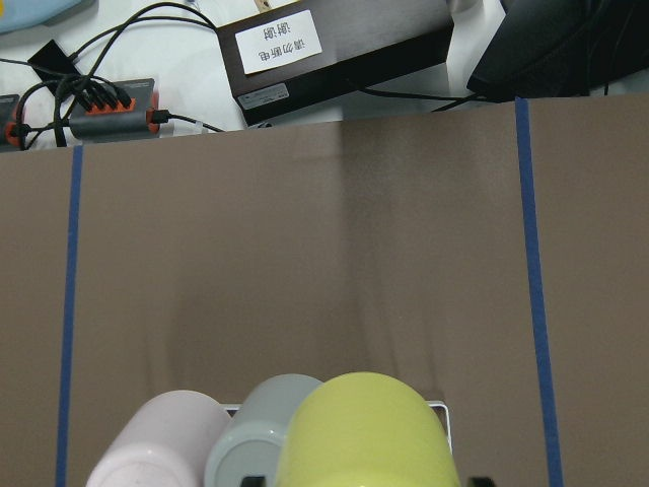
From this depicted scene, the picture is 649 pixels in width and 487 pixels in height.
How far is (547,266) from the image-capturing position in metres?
0.37

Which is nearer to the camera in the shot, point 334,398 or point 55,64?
point 334,398

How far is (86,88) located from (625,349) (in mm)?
561

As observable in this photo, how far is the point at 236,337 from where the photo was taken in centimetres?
39.4

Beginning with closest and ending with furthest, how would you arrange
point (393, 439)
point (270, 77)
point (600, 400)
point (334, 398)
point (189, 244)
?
1. point (393, 439)
2. point (334, 398)
3. point (600, 400)
4. point (189, 244)
5. point (270, 77)

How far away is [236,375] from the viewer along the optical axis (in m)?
0.39

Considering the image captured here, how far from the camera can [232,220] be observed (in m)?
0.41

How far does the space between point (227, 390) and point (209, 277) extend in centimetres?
9.6

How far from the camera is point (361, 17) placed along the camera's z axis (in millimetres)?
463

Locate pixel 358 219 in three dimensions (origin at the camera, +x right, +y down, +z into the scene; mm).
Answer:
(28, -19, 396)

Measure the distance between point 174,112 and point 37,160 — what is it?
161mm

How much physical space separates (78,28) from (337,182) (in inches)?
16.64

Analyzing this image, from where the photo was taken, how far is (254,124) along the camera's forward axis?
532 millimetres

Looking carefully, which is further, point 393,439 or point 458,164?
point 458,164

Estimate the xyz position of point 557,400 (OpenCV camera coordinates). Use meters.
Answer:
(0.176, 0.120, 0.355)

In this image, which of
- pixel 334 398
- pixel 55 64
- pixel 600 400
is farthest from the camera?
pixel 55 64

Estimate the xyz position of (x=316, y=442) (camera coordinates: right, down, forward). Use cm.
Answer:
(-0.3, 6.4, 14.9)

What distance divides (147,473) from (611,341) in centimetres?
33.2

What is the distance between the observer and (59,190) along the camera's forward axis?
43.7cm

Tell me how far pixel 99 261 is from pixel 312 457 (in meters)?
0.34

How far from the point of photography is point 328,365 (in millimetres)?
381

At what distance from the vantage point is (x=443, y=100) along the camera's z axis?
505 mm

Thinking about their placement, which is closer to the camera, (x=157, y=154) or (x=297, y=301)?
(x=297, y=301)
